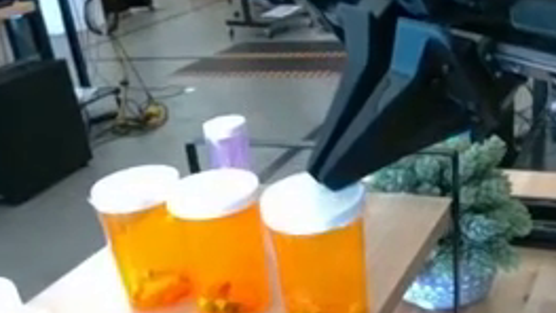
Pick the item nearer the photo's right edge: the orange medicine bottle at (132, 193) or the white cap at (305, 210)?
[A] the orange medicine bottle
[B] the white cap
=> B
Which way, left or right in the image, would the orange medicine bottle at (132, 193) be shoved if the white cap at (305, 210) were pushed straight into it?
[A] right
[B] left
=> B
